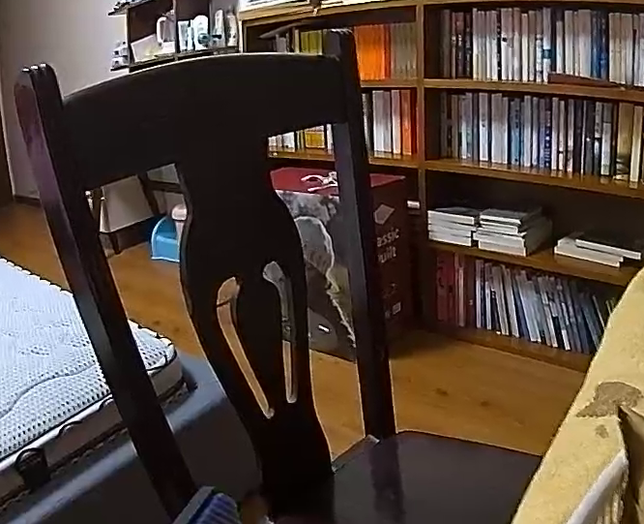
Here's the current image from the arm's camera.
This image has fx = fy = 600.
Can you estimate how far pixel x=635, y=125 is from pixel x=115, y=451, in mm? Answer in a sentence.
The 3D distance between pixel x=115, y=451 and pixel x=635, y=125 comes to 1457 mm.
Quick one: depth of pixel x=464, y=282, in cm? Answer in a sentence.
Measured from the camera, pixel x=464, y=282 is 189.4 cm away.
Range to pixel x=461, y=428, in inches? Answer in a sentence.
Seen from the camera, pixel x=461, y=428 lies at a depth of 59.2 in.
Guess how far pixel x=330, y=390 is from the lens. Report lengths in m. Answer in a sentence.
Pixel x=330, y=390 appears at a camera distance of 1.744 m.
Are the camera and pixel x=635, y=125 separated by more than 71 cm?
yes
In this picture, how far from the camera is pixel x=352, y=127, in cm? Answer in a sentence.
From the lens, pixel x=352, y=127 is about 71.7 cm away.
